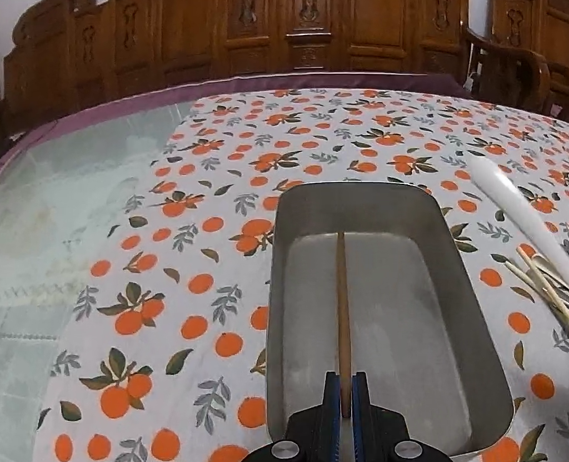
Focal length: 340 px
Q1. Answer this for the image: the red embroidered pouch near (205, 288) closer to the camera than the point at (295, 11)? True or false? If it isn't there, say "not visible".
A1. not visible

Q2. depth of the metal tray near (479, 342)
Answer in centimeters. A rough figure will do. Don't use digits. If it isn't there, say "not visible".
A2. seventeen centimetres

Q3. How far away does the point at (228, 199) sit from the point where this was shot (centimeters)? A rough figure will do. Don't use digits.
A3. thirty-six centimetres

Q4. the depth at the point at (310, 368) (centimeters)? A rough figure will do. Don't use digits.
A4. twenty-one centimetres

